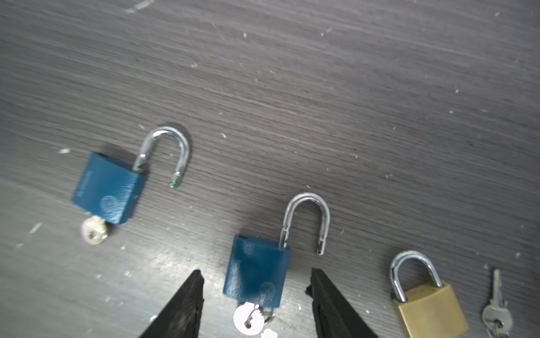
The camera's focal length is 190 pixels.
Input: If a gradient fades the image to black at its top edge, which of the brass padlock at [428, 306] or the large padlock at [109, 187] would be dimmed more?
Output: the large padlock
Input: From the camera's view, does putting your hand on the right side of the large padlock at [109, 187] and pushing move the large padlock at [109, 187] toward the brass padlock at [428, 306]?
Output: no
Input: One person says the small padlock at [259, 256] is left of the large padlock at [109, 187] in the camera view; another says right. Which word did the mistaken person use: left or right?
Output: left
Input: If the photo were a map with north at the top, would the small padlock at [259, 256] be south of the large padlock at [109, 187]?
Output: yes
Input: If the image were flipped so that up becomes down, which side of the brass padlock at [428, 306] would the small padlock at [259, 256] be on, right or left?
Output: left
